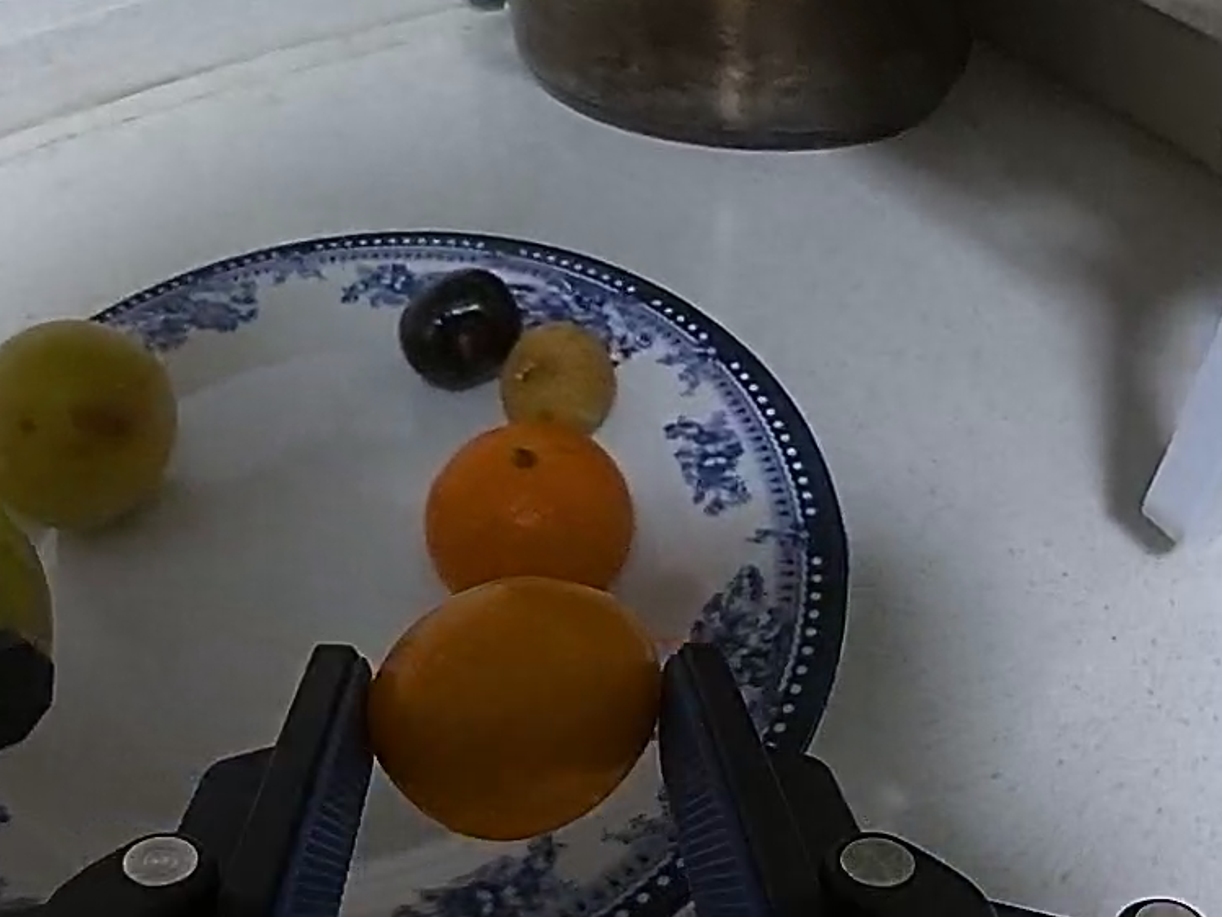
How far does the dark fruit at <460, 328> lie from the point of view of this shot? Answer: 9.4 inches from the camera.
How far does the orange at <514, 704> lie from the point of view of this shot? Answer: 4.2 inches from the camera.
How far does the blue-and-white plate at <278, 542> lie from the point of view of this shot? Answer: 8.5 inches from the camera.
Tell me how wide the dark fruit at <460, 328> is. Answer: Somewhere near 1.1 inches.
Determine whether the orange at <514, 704> is narrower than 2.9 inches. Answer: yes
I'm wondering how far the orange at <514, 704> is from the blue-and-white plate at <278, 542>. Answer: Around 4.7 inches.
